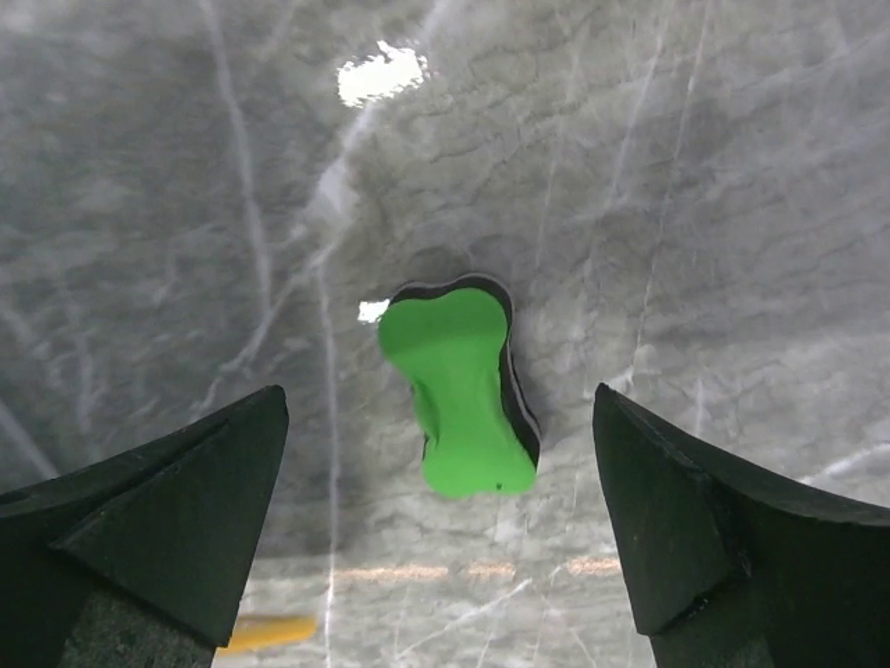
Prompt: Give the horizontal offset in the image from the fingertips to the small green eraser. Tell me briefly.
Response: Best guess: 7 millimetres to the right.

